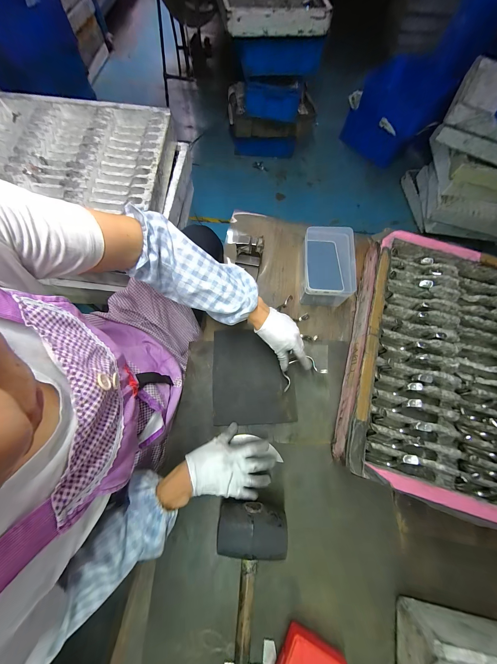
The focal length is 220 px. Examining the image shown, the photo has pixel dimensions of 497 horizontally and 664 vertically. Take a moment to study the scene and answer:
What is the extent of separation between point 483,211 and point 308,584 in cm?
213.5

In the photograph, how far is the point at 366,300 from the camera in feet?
1.628

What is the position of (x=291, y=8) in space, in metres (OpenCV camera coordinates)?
(0.227, -1.703, 1.153)

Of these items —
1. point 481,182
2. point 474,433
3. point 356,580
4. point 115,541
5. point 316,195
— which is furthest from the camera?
point 316,195

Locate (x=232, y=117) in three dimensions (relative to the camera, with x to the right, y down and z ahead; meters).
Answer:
(-0.125, -1.633, 1.665)

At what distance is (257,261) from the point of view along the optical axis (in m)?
0.560

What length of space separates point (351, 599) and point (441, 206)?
2.034 m

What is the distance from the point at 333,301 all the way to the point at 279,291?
0.134 metres

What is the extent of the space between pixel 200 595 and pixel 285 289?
24.54 inches

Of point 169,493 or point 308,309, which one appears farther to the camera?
point 308,309

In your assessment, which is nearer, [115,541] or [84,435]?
[84,435]

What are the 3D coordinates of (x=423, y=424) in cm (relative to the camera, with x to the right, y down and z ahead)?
(33.2, 17.5, 41.5)

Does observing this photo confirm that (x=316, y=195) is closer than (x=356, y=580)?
No

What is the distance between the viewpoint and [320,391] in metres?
0.486

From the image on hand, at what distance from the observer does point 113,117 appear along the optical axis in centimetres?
68.7

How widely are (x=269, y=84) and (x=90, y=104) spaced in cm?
132.3

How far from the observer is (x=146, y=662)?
359mm

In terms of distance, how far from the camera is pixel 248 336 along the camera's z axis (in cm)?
48.3

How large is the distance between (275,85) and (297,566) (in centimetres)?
228.0

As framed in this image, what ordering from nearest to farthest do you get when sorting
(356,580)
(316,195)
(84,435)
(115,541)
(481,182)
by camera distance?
(84,435)
(115,541)
(356,580)
(481,182)
(316,195)

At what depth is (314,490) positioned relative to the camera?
44.4cm

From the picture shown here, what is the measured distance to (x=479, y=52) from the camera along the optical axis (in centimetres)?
140.7

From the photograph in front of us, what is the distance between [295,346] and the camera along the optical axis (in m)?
0.427
